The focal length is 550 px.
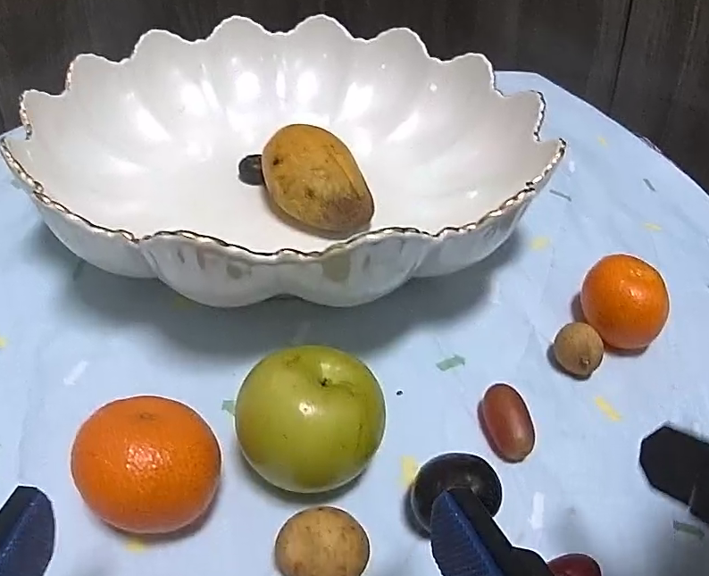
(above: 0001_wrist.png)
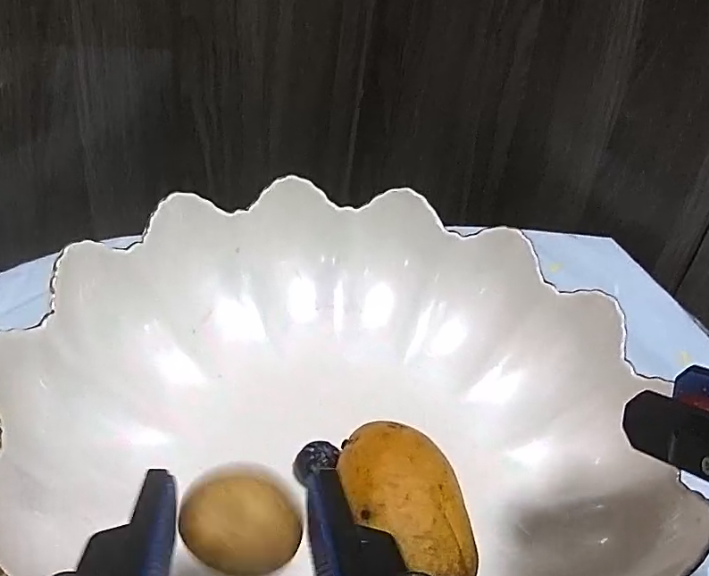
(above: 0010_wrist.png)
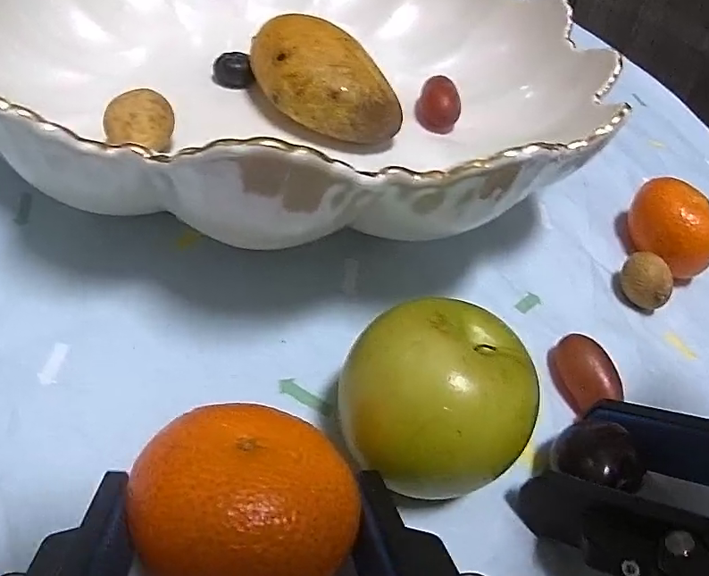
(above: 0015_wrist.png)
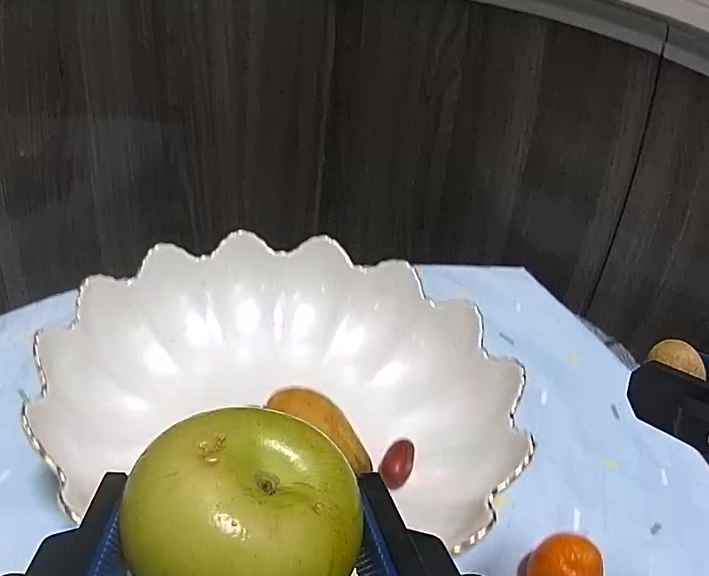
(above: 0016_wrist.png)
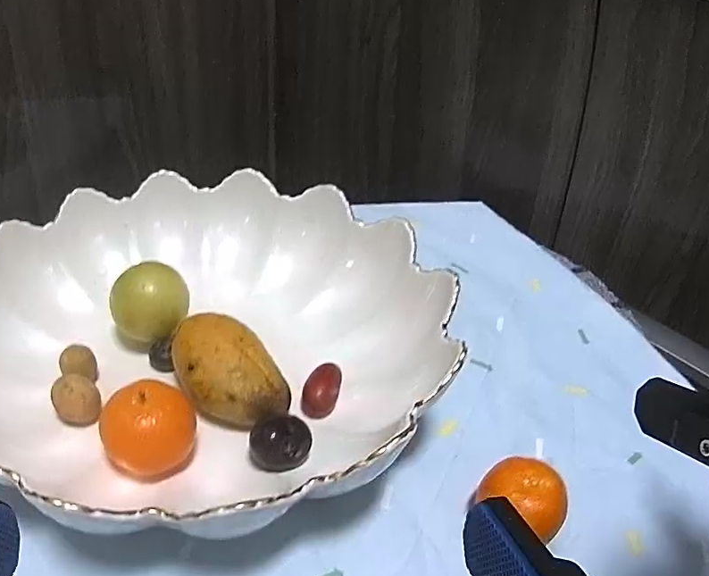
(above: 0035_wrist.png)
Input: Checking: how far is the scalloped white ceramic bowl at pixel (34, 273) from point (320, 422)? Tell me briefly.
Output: About 20.2 cm apart.
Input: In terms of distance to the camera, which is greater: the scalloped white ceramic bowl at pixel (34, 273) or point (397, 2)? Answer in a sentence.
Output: I think point (397, 2).
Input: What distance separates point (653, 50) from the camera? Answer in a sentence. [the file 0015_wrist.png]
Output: That's 44.2 cm.
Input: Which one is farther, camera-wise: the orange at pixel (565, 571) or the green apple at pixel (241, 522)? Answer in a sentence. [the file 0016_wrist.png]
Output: My answer is the orange.
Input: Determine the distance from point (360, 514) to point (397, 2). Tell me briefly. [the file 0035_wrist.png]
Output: Estimated: 49.0 cm.
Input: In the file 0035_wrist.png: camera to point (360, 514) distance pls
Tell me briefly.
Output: Looks like 24.1 cm.
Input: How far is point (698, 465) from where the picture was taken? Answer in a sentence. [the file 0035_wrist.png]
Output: It's 27.8 cm away.
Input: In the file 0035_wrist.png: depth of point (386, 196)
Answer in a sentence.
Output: Point (386, 196) sits about 64.2 cm away.
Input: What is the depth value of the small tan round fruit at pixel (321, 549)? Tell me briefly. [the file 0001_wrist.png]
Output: Estimated at 14.0 cm.
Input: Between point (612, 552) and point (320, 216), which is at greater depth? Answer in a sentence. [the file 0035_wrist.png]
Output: That's point (320, 216).
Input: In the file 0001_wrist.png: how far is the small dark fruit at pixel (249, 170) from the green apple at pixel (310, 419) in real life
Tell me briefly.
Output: Close to 18.4 cm.
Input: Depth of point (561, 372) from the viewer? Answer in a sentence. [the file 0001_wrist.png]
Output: It's 22.6 cm away.
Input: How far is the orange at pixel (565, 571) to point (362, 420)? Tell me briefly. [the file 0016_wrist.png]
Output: Around 16.5 cm, point to point.
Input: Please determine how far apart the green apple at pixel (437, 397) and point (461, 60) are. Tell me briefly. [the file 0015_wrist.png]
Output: About 21.8 cm.
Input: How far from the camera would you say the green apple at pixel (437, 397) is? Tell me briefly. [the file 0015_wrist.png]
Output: Looks like 10.7 cm.
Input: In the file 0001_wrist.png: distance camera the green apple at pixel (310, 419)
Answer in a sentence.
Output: The camera is 15.2 cm from the green apple at pixel (310, 419).
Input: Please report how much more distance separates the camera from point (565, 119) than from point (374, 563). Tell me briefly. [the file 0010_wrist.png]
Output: Around 37.6 cm, I think.
